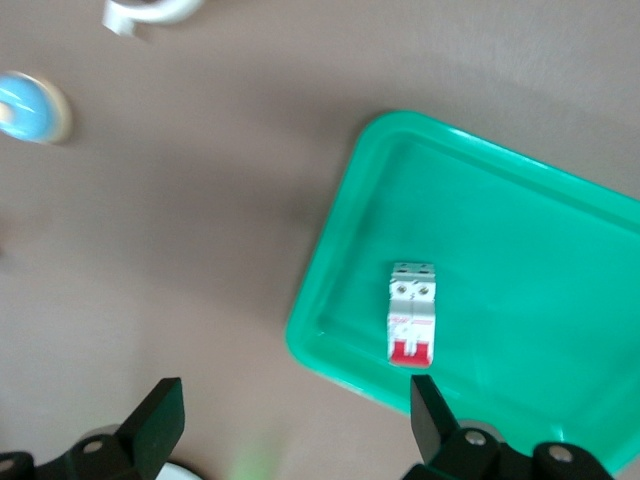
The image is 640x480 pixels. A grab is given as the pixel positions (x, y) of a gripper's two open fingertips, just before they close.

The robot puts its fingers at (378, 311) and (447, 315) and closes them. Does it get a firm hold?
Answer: Yes

